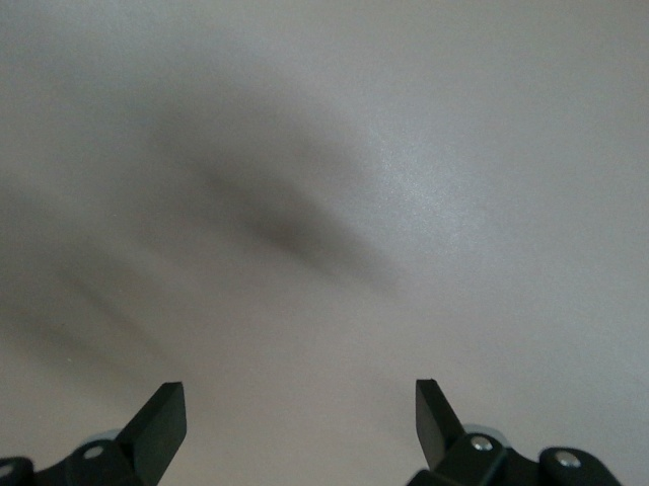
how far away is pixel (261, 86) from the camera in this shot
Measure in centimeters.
26.3 cm.
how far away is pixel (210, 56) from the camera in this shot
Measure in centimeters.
25.9 cm.
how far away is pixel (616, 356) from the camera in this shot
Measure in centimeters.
30.3 cm.
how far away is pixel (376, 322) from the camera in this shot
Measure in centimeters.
29.9 cm.
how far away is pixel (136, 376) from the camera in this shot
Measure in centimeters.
31.1 cm.
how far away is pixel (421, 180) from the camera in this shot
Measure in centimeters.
27.5 cm.
